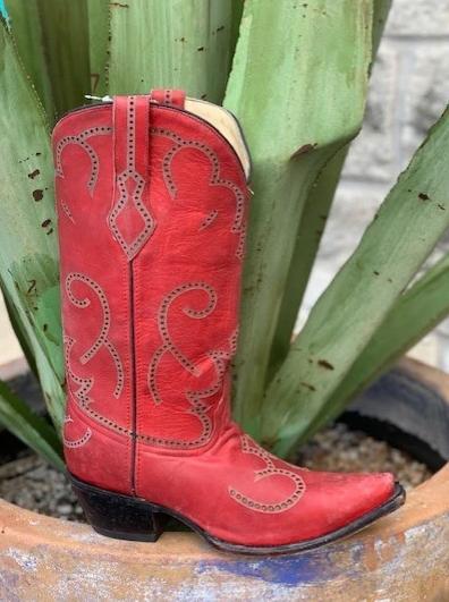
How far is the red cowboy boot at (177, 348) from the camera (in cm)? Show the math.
Edge pixels: (73, 110), (273, 552)
Physical size ≈ 32.9 cm
Size in pixels = √((273 − 73)² + (552 − 110)²) = 485 px
Focal length ≈ 860 px
Depth = focal length × physical size / size in pixels = 860 × 32.9 / 485 = 58.3 cm
